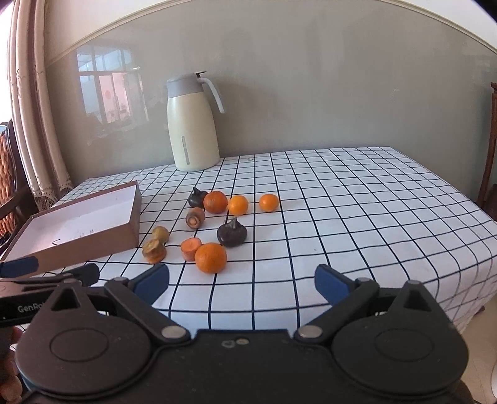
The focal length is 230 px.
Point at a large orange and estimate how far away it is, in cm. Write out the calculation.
Location: (214, 201)
Opposite edges: (210, 192), (220, 213)
Size in pixels = √((220 - 210)² + (213 - 192)²) = 23 px
Real size ≈ 4.1 cm
Distance from the camera = focal length · real size / size in pixels = 230 · 4.1 / 23 = 41.0 cm
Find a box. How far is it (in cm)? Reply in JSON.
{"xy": [97, 225], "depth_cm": 42.3}
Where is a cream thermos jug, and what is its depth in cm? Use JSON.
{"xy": [190, 122], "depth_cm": 56.8}
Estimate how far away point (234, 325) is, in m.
0.219
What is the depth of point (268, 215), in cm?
39.2
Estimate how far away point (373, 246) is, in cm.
28.3
